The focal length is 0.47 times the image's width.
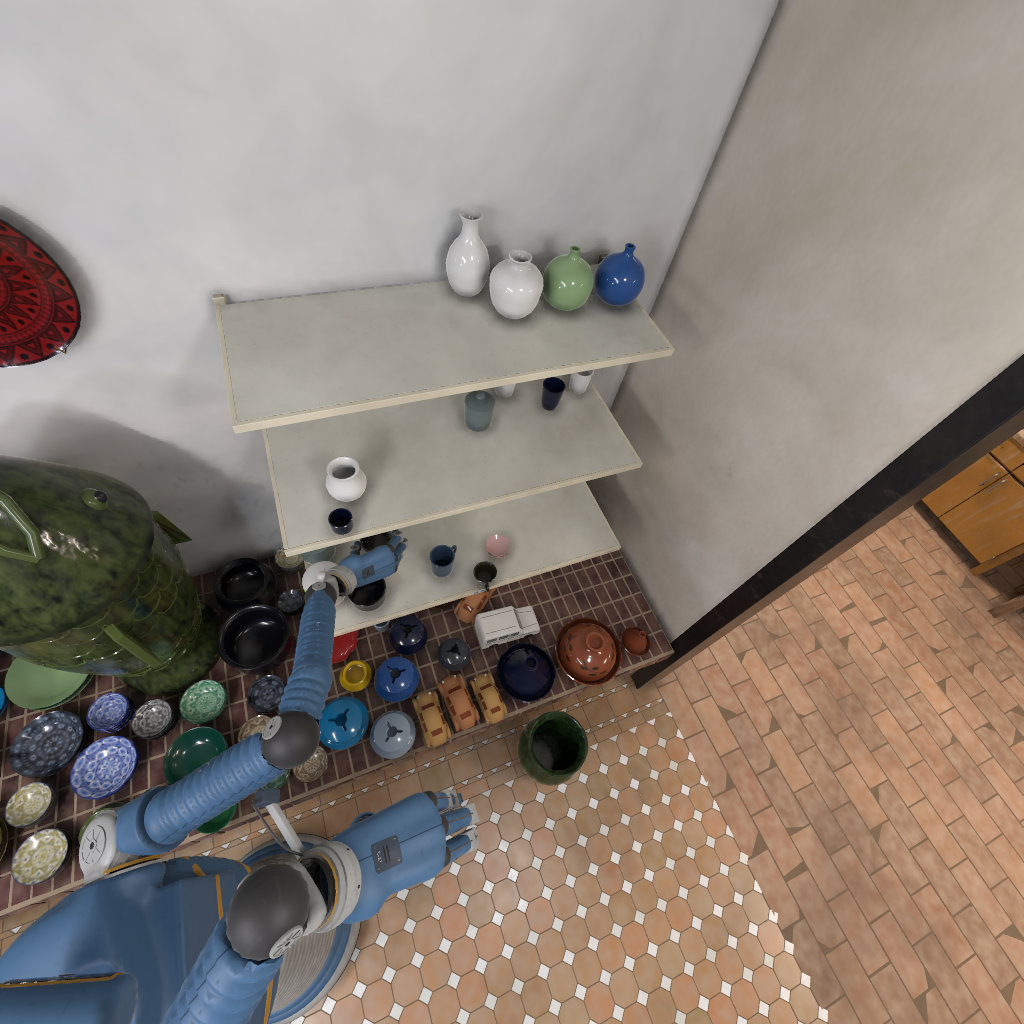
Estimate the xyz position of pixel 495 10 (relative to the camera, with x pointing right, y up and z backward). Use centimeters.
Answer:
(-3.3, 101.5, -102.7)

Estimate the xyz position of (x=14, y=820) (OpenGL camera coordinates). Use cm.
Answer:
(-161.4, -100.1, -164.5)

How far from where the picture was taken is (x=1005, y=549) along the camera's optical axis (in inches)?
130.51

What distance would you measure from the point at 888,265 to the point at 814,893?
107.63 inches

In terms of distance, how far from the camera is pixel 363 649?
7.025 feet

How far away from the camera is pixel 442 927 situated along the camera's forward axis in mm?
2152

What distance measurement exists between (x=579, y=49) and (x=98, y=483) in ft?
5.261

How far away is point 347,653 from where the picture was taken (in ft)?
6.816

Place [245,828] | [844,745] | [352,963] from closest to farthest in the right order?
[352,963] → [245,828] → [844,745]

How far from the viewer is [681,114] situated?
52.77 inches

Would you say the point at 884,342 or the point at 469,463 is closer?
the point at 884,342

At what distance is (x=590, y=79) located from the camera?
119.3cm

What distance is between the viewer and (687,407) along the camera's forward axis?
1.863m

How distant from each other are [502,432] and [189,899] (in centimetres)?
141.1

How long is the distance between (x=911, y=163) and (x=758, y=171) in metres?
0.413

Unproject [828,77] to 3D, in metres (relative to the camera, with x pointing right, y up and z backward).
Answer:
(0.718, 0.985, -1.150)

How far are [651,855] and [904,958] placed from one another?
120.1cm

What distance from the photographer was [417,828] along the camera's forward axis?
70.5 cm

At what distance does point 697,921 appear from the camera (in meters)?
2.278

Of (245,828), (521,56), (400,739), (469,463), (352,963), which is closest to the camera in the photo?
(521,56)

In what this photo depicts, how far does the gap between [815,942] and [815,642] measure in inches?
58.58

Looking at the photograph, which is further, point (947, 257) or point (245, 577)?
point (245, 577)

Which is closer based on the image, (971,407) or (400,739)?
(971,407)
